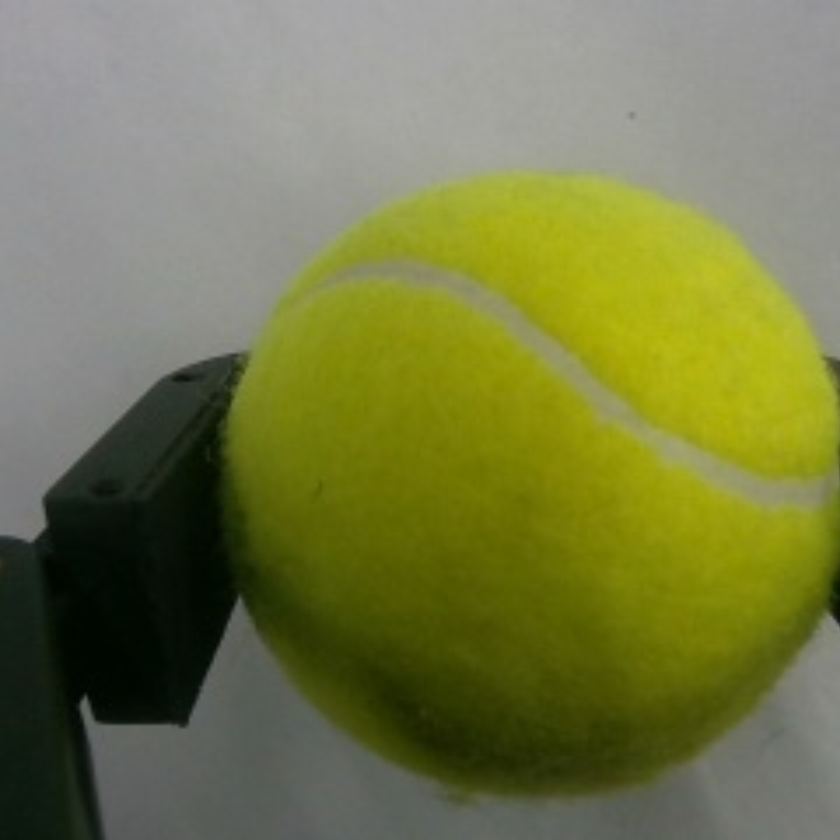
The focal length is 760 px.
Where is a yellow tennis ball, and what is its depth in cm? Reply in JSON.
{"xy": [537, 421], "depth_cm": 6.5}
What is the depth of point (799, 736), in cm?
12.3
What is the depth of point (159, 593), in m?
0.072
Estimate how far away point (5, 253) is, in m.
0.115
